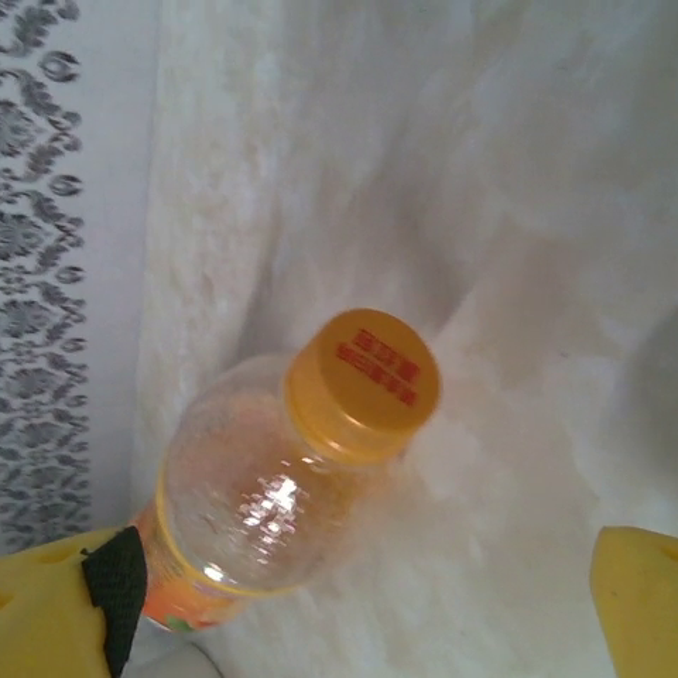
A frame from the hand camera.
Give three numbers, x, y, z, in mm: the position of the bottle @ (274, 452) relative to the camera, with axes x right, y down, z forward. Answer: [-21, 25, 131]
